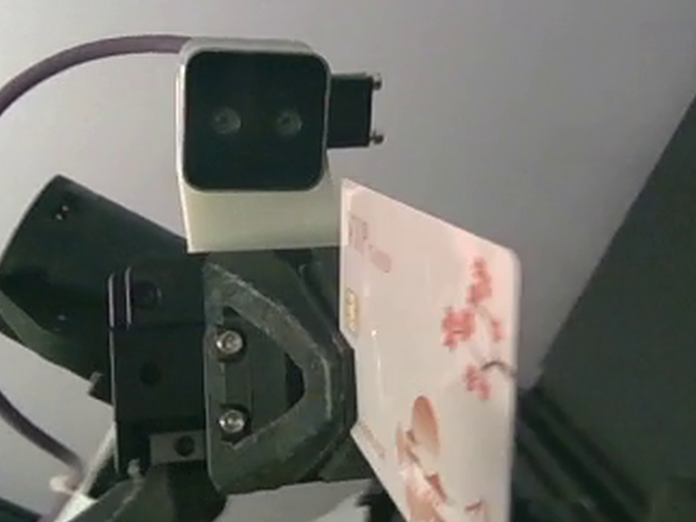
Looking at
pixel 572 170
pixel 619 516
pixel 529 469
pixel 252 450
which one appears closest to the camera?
pixel 252 450

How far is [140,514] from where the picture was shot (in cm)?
8.7

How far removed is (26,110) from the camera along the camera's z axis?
2.117 ft

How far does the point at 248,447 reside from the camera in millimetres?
222

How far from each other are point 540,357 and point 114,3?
1.538ft

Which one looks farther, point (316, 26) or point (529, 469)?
point (316, 26)

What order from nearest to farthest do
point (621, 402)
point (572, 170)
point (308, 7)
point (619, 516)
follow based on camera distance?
point (619, 516) → point (621, 402) → point (308, 7) → point (572, 170)

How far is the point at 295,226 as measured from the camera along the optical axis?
0.25 meters

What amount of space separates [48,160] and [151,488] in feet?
1.99

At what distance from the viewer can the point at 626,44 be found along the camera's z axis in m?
0.72

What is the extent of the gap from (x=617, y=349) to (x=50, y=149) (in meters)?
0.45

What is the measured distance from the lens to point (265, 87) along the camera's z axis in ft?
0.79

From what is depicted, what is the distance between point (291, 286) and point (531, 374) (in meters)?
0.58

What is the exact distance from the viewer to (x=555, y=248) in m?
0.74

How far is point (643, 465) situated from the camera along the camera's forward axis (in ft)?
1.65

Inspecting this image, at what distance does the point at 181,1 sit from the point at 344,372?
0.55 metres

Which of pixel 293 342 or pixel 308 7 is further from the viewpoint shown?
pixel 308 7

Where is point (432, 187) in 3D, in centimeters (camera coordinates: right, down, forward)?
(7.4, -6.3, 72.5)

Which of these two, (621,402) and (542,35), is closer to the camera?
(621,402)

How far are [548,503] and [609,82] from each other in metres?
0.36

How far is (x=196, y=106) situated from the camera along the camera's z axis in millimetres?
236

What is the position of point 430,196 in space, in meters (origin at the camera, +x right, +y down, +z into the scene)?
(0.072, -0.056, 0.726)

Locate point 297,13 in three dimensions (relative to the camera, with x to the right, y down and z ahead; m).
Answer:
(-0.041, -0.201, 0.680)
